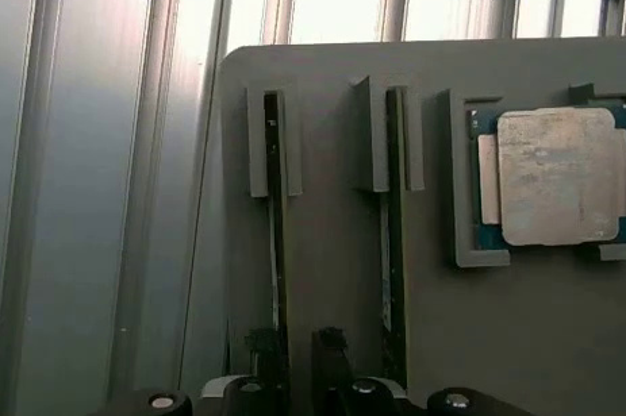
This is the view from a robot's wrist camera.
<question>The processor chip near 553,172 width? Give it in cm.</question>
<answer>4.2 cm</answer>
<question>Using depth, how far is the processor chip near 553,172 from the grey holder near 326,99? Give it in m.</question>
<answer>0.076 m</answer>
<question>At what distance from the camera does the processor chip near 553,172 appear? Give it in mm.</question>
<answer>167 mm</answer>
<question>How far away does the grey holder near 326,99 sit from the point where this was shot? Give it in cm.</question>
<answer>17.9 cm</answer>
